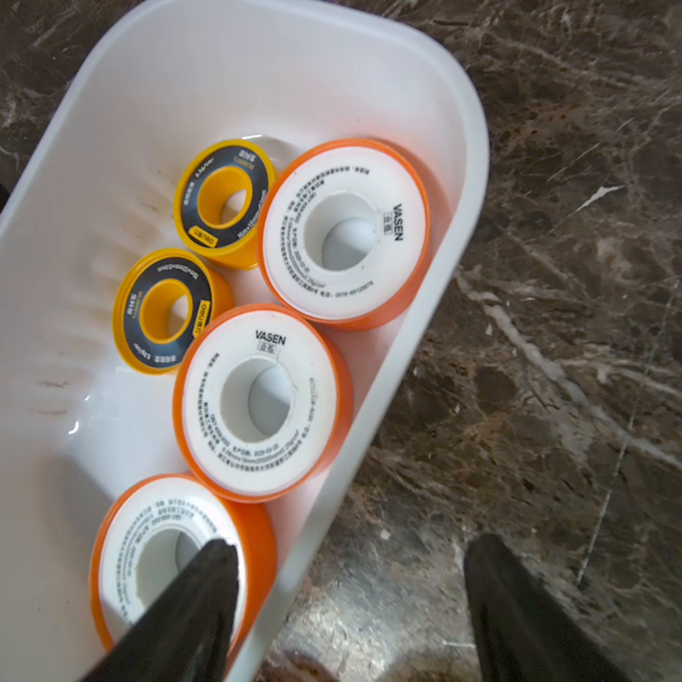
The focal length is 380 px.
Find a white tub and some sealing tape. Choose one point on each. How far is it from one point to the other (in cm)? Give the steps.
White tub: at (29, 427), depth ≈ 18.9 cm
Sealing tape: at (237, 453), depth ≈ 15.0 cm
Difference in the image plane ≈ 11.5 cm
Depth difference = 18.9 - 15.0 = 3.9 cm
Distance = sqrt(difference in the image plane^2 + depth difference^2) = sqrt(11.5^2 + 3.9^2) = 12.1 cm
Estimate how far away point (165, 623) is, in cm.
6.6
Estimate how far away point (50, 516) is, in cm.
19.1
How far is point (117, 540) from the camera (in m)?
0.157
